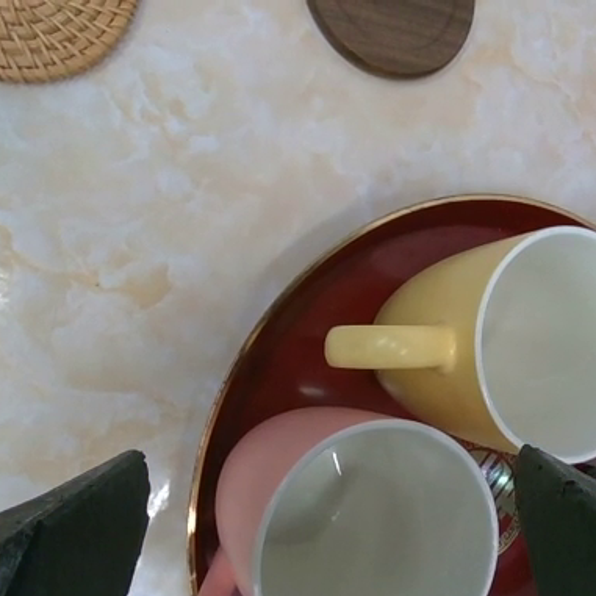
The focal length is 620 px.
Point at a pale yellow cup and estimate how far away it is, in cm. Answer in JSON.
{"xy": [521, 340], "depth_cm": 26.6}
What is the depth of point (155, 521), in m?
0.26
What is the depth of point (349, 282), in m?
0.28
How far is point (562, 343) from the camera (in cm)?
24.8
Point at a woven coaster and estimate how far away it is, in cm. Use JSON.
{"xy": [2, 39], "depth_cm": 22.2}
